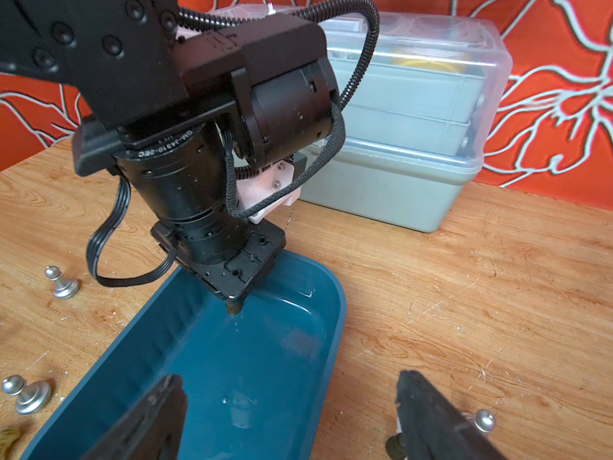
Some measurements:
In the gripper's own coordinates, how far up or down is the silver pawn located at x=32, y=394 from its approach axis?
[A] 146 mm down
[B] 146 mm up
A
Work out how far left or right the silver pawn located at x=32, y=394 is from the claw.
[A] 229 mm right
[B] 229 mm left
B
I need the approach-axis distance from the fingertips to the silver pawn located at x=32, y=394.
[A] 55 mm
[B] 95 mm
B
